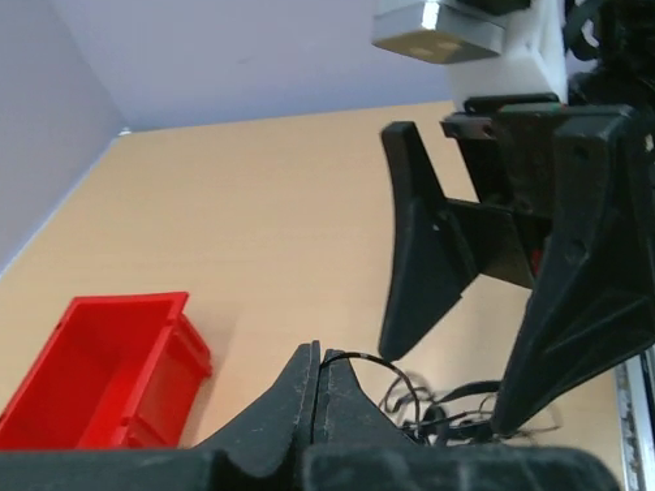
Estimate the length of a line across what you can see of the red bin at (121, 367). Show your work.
Real span ≈ 14.3 cm
Opposite edges: (29, 373), (209, 369)
Apparent span = √((209 - 29)² + (373 - 369)²) = 180 px
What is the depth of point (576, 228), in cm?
18.2
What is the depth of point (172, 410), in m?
0.414
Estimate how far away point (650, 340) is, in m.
0.205
